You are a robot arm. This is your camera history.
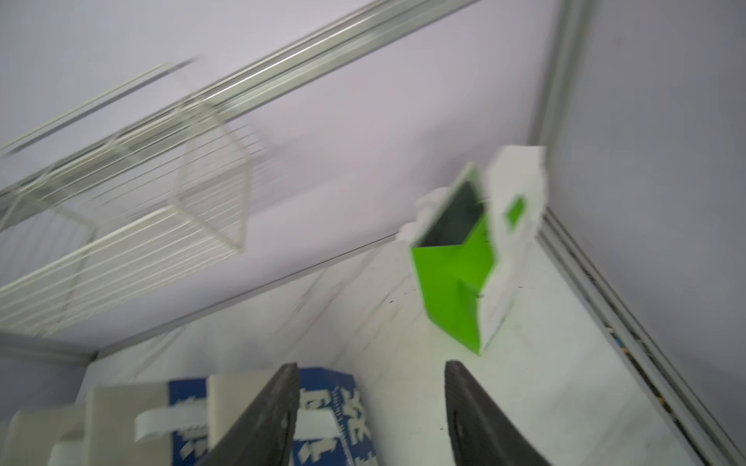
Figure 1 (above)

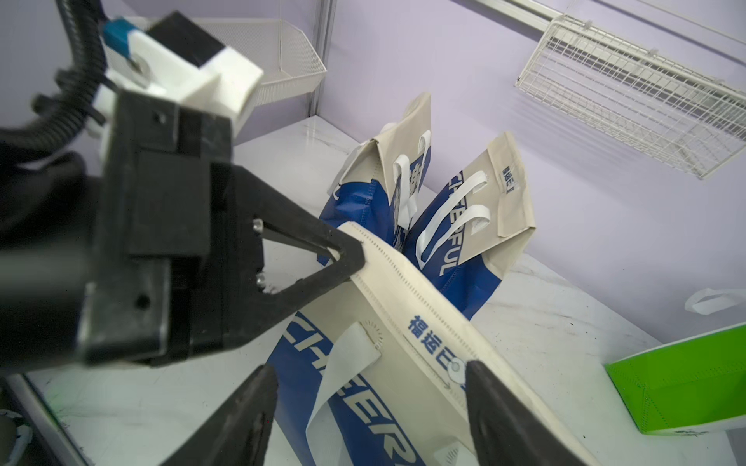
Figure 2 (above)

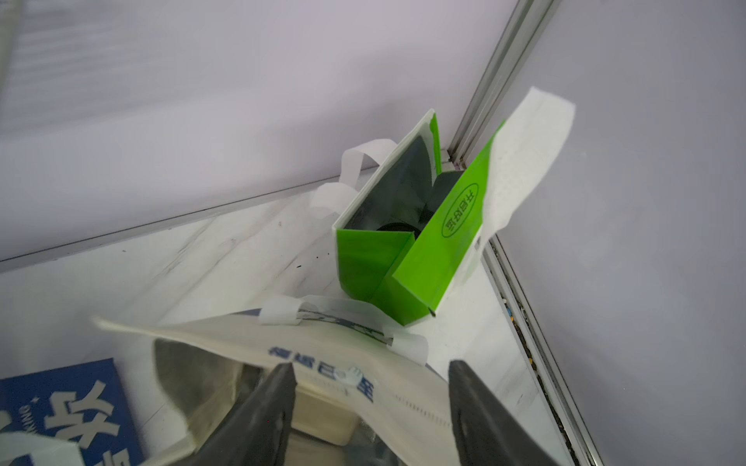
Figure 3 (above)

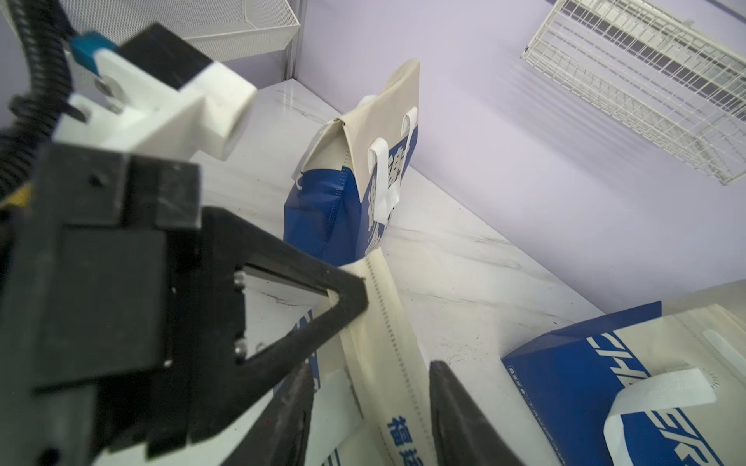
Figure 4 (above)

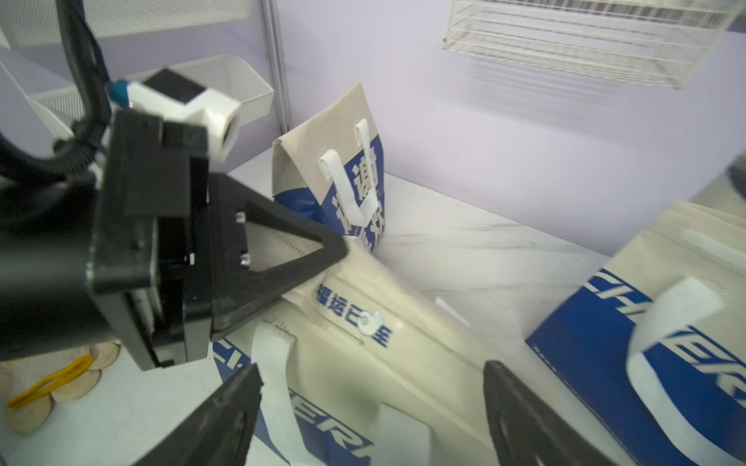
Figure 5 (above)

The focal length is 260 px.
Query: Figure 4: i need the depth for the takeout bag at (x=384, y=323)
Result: 5.0 inches
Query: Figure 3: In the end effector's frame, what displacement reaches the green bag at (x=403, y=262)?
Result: 0.7 inches right, 0.2 inches up, 2.5 inches forward
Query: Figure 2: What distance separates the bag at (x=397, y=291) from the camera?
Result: 5.9 inches
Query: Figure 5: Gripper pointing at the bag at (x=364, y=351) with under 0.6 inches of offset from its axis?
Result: no
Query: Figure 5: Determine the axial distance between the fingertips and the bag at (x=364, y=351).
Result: 1.3 inches
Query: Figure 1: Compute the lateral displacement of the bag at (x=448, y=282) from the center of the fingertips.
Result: 3.4 inches right
